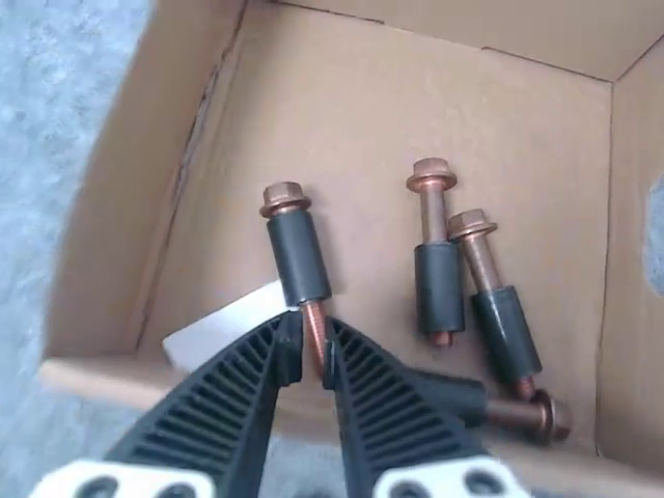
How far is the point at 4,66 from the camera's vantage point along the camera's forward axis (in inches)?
7.83

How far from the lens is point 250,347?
0.365 feet

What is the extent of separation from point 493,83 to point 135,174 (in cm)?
16.7

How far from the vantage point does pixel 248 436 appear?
0.087m

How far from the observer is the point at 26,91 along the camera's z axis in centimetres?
19.7

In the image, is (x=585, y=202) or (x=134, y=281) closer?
(x=134, y=281)

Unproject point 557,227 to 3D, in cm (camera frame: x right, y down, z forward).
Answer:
(9.6, -1.0, 20.9)

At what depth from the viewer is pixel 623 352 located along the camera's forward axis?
0.182m

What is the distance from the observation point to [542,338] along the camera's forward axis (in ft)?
0.640

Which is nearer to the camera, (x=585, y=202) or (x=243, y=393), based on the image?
(x=243, y=393)

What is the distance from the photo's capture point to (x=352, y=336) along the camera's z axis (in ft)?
0.393

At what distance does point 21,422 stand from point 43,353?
7.6 cm

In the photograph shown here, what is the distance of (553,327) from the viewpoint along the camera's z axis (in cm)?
19.7

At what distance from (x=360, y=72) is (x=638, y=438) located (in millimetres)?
185

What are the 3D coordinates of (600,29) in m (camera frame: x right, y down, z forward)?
(0.111, -0.094, 0.201)

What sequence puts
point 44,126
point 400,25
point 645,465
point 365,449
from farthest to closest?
point 400,25, point 44,126, point 645,465, point 365,449

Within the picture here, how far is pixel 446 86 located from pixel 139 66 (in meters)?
0.138

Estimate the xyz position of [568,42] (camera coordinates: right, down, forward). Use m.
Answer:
(0.102, -0.093, 0.211)

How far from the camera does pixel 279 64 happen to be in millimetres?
213

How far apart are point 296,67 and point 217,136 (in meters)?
0.049

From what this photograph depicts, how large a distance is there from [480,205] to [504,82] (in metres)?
0.066

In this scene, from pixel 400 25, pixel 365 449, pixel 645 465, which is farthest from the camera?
pixel 400 25

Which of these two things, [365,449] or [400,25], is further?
[400,25]
